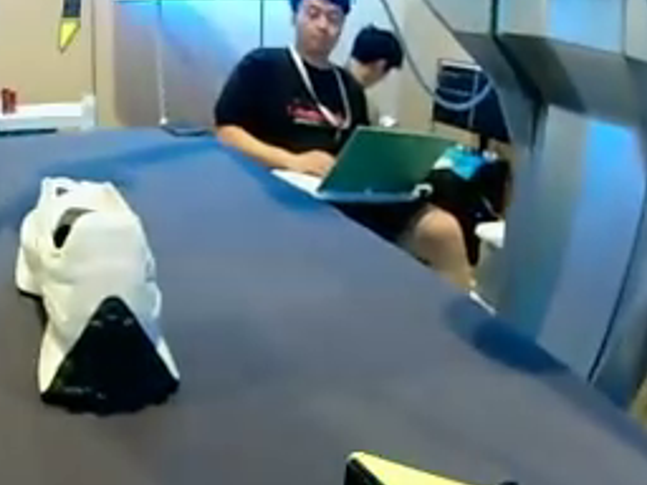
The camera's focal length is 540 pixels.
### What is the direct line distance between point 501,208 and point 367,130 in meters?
1.70 m

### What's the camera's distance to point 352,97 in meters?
1.85 m

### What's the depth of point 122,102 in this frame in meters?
2.37 m

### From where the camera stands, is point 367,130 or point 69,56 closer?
Point 367,130

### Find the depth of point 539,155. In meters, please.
0.78 m

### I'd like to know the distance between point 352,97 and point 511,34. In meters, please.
1.23 m

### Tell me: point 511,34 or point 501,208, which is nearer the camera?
Point 511,34

